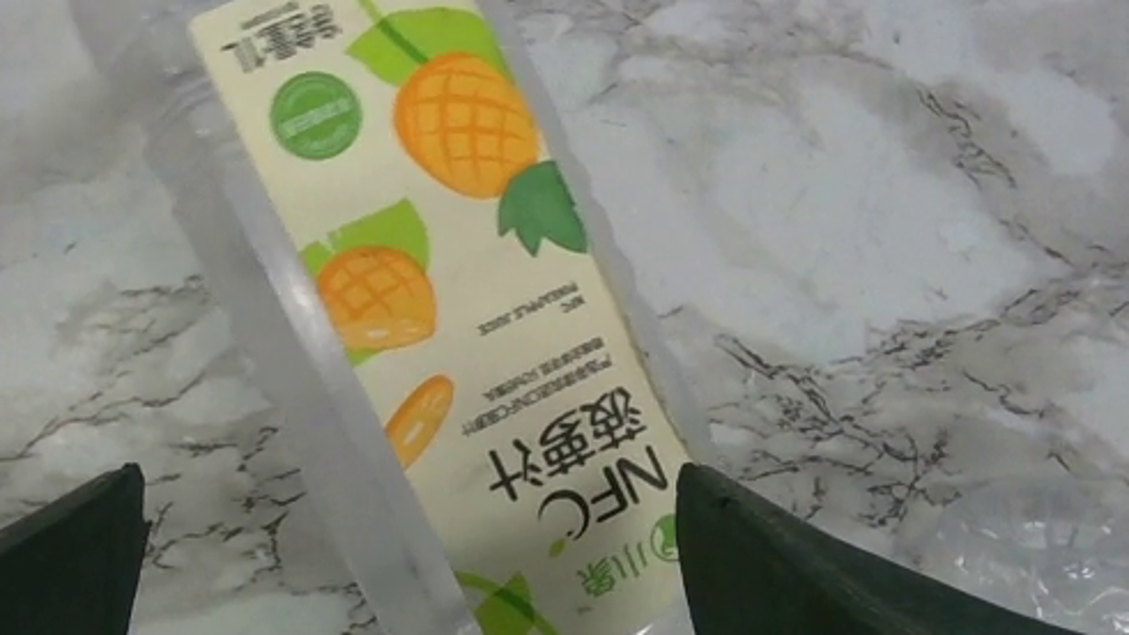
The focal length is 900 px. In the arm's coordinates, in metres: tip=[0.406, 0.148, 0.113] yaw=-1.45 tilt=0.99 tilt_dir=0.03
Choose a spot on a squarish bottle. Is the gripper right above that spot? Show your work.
Squarish bottle: pixel (396, 224)
Going straight down, the gripper lands at: (400, 491)
Gap right in the image ≈ 0.000 m
Gap up in the image ≈ 0.048 m
Image right, in the arm's axes = (cos(yaw), sin(yaw)) = (cos(-1.45), sin(-1.45)) = (0.121, -0.993)
Image up, in the arm's axes = (-sin(yaw), cos(yaw)) = (0.993, 0.121)
Move = gap right × image right + gap up × image up = 0.000 × (0.121, -0.993) + 0.048 × (0.993, 0.121) = (0.048, 0.006) m
Target = tip + move = (0.406, 0.148) + (0.048, 0.006) = (0.454, 0.154) m
Length of the move = √(0.048² + 0.006²) = 0.048 m
Lined up (within 0.02 m)? 0.048 ≥ 0.02, so no
